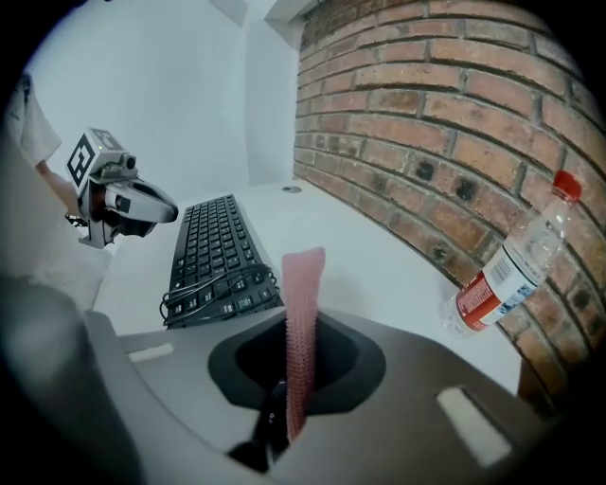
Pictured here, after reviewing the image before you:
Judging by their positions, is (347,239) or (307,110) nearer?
(347,239)

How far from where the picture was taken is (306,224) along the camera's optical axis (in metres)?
0.302

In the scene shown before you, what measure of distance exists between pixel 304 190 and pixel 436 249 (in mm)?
390

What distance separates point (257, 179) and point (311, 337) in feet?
2.080

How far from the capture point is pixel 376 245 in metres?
0.258

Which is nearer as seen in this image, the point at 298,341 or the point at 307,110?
the point at 298,341

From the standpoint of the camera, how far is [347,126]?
1.003 feet

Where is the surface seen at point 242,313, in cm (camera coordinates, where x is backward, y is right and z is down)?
(-12.3, -5.9, 7.4)

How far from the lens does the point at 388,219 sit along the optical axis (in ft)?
0.961

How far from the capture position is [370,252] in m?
0.243

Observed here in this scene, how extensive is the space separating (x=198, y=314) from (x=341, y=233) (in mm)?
263

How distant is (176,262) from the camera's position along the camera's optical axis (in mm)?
165

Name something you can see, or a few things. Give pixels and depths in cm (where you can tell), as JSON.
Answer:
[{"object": "keyboard", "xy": [210, 248], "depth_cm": 19.0}, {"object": "cloth", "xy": [303, 293]}, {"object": "coiled black cable", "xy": [220, 289]}]

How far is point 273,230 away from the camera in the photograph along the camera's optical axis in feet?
0.914

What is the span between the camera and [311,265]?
95 mm

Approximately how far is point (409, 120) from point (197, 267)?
424mm

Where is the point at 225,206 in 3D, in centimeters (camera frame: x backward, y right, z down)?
(-29.4, -17.5, -7.0)

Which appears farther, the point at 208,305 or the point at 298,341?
the point at 208,305
